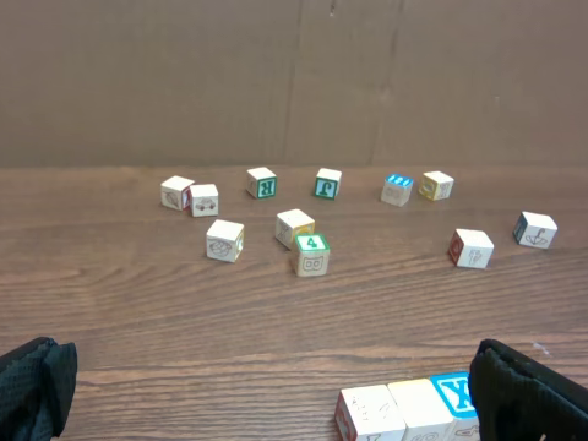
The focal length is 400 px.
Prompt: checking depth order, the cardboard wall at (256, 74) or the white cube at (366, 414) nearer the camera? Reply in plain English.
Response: That's the white cube.

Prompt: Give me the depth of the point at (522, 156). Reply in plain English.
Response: Depth: 74.0 centimetres.

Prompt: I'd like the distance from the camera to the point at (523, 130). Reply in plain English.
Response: The point at (523, 130) sits about 71.4 centimetres away.

